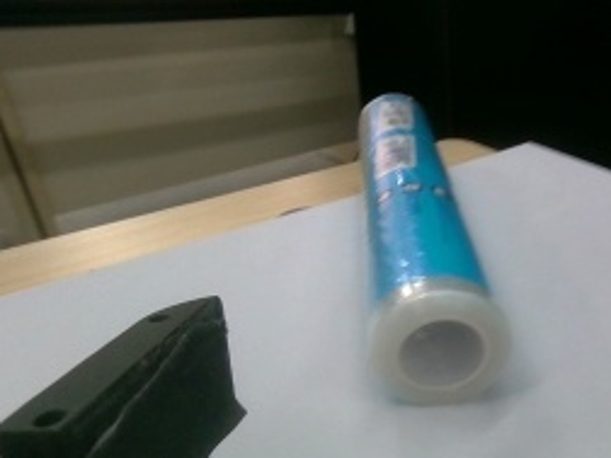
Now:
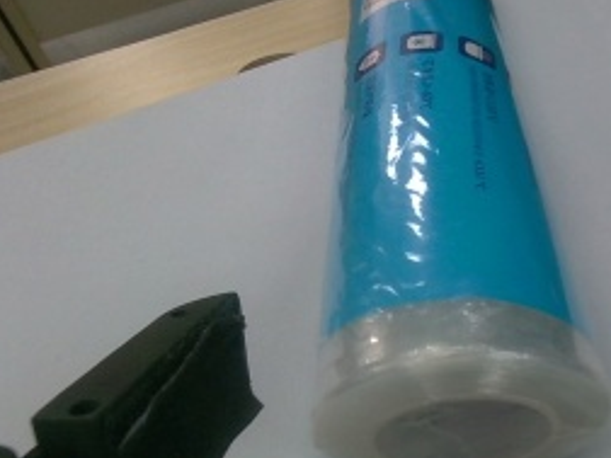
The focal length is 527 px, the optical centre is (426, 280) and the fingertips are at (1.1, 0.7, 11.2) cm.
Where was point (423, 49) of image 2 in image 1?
[412, 191]
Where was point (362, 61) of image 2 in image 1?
[379, 198]
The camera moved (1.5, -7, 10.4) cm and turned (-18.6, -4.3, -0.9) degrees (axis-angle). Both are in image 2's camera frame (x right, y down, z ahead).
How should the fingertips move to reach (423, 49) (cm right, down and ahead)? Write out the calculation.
Same point in image 1: (412, 191)
Lens distortion: small
Without the rotation = (412, 191) rotated by (18.6, 4.3, 0.9) degrees = (456, -3)
Parallax in y = -3 - 49 = -52 px
Pixels from centre = -3 - 280 = -283 px
Depth = (focal length · move down - pixels from centre · move ahead) / parallax = (527 · (-7) - (-283) · 10.4) / (-52) = (-3689 - (-2943.2)) / (-52) = -745.8 / (-52) = 14.3 cm
Right of the camera = (x - centre x) · depth / focal length = (423 - 426) · 14.3 / 527 = -0.1 cm
Down from the camera = (y - centre y) · depth / focal length = (49 - 280) · 14.3 / 527 = -6.3 cm
From the fingertips = (right, down, depth) - fingertips = (-0.1, -6.3, 14.3) - (1.1, 0.7, 11.2) = (-1.2, -7.0, 3.1) cm
Between the fingers? no
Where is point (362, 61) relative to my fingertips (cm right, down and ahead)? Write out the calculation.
Same point in image 1: (379, 198)
Lens distortion: small
Without the rotation = (379, 198) rotated by (18.6, 4.3, 0.9) degrees = (419, 6)
Parallax in x = 419 - 362 = 57 px
Pixels from centre = 419 - 426 = -7 px
Depth = (focal length · move right - pixels from centre · move ahead) / parallax = (527 · 1.5 - (-7) · 10.4) / 57 = (790.5 - (-72.8)) / 57 = 863.3 / 57 = 15.1 cm
Right of the camera = (x - centre x) · depth / focal length = (362 - 426) · 15.1 / 527 = -1.8 cm
Down from the camera = (y - centre y) · depth / focal length = (61 - 280) · 15.1 / 527 = -6.3 cm
From the fingertips = (right, down, depth) - fingertips = (-1.8, -6.3, 15.1) - (1.1, 0.7, 11.2) = (-2.9, -7.0, 3.9) cm
Between the fingers? no
